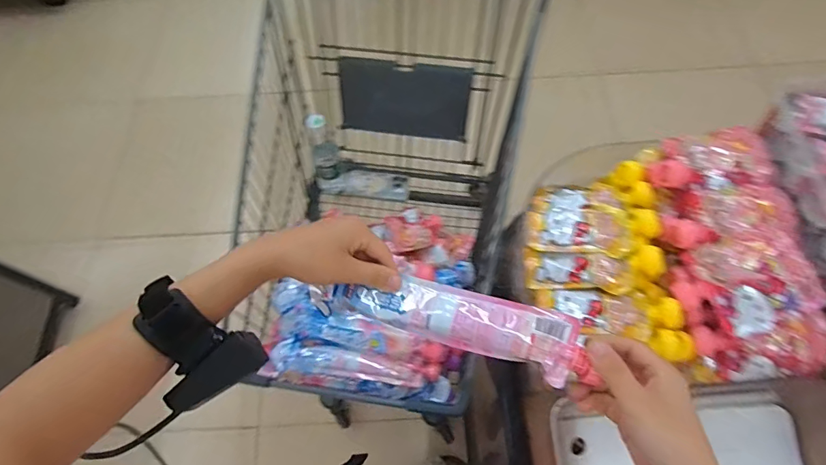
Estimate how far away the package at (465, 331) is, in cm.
38.1
